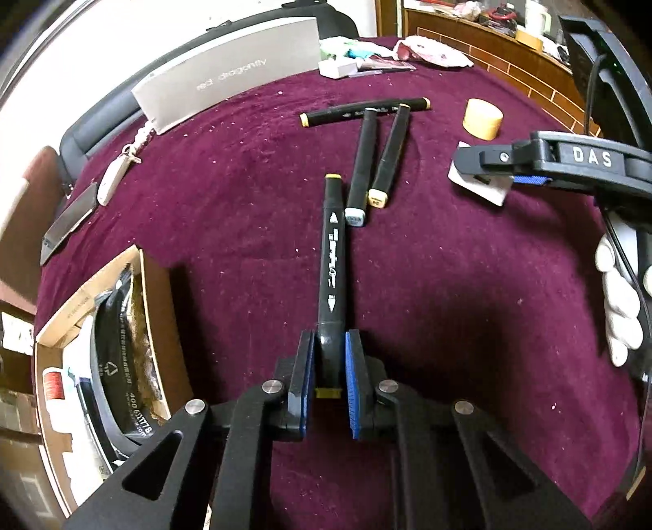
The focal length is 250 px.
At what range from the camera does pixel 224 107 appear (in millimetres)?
268

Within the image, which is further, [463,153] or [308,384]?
[463,153]

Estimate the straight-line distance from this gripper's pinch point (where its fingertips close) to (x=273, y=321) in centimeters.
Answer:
3.2

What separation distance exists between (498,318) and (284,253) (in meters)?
0.138

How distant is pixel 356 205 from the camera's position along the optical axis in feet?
0.496

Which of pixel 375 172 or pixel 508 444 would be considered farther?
pixel 375 172

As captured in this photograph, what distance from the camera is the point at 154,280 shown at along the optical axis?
130 millimetres

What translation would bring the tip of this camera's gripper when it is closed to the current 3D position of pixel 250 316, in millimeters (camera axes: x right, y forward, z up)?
(-44, 8, 11)

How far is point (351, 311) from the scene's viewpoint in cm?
13.4

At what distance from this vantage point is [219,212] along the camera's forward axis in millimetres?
178

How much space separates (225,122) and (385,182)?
22.5 centimetres

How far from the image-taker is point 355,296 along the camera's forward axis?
0.137 m

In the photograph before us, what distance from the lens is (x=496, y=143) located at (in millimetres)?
187

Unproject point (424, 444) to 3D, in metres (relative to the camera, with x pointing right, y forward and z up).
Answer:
(0.025, 0.049, -0.043)

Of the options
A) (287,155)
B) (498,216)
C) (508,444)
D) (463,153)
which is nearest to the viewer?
(508,444)

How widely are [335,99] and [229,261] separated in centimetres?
22.6

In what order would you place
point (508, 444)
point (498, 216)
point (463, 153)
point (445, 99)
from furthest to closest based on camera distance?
point (445, 99), point (498, 216), point (463, 153), point (508, 444)

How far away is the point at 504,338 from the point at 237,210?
20.0 cm

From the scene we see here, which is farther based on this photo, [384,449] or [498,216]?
[498,216]

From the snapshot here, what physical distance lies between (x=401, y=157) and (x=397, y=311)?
12.9 cm

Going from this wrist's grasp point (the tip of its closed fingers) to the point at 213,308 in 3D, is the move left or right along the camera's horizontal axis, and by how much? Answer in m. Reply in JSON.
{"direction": "left", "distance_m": 0.070}

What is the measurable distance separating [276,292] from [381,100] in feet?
0.716

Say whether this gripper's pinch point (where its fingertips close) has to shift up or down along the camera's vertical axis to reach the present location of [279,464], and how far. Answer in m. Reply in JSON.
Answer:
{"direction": "down", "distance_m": 0.062}

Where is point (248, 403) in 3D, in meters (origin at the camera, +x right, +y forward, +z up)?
(-0.024, 0.067, -0.039)

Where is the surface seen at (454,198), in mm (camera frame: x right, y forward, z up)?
(94, 160, 57)

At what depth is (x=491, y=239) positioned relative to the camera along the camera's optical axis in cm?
14.3

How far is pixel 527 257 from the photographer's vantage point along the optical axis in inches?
5.26
